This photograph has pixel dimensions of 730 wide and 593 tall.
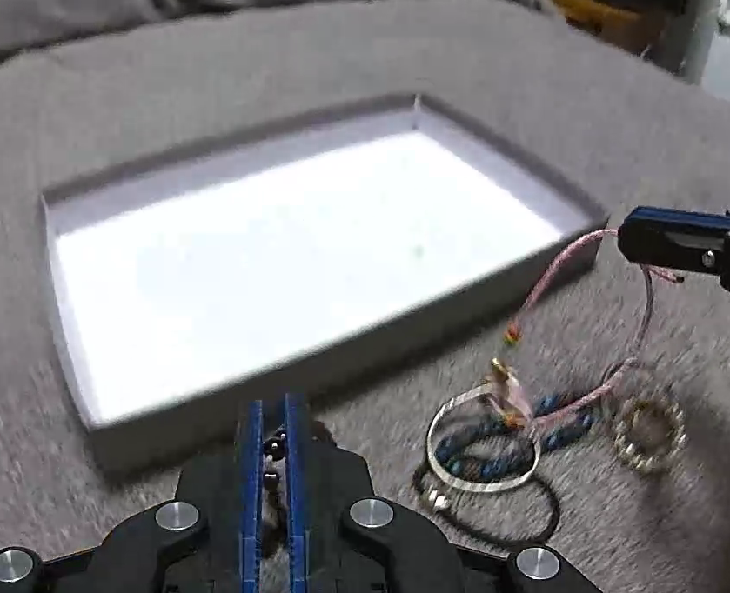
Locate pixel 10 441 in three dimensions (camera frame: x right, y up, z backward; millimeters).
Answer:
(-154, -67, -194)

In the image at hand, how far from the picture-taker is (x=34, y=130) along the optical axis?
1.307 feet

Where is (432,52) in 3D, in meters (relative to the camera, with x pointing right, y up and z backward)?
(0.089, 0.287, -0.590)

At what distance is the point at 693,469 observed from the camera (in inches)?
8.67

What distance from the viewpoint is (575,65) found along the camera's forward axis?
618mm

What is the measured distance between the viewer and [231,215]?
0.323m

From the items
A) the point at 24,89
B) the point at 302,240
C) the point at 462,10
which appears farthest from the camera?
the point at 462,10

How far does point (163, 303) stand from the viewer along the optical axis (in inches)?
10.43

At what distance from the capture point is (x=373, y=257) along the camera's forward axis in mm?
302

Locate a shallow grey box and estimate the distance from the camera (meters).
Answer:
(553, 197), 0.328 meters

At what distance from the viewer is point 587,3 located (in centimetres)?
121.1

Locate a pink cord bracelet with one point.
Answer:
[563, 270]

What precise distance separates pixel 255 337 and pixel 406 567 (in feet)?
0.646

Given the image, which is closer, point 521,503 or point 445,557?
point 445,557

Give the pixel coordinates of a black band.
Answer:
(537,523)

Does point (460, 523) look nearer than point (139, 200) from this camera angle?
Yes

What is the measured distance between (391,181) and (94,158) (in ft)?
0.749

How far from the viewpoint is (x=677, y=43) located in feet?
4.154

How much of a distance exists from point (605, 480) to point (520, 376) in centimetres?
6.5

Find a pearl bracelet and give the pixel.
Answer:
(647,437)

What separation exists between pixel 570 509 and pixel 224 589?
6.83 inches

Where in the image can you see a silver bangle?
(480, 456)
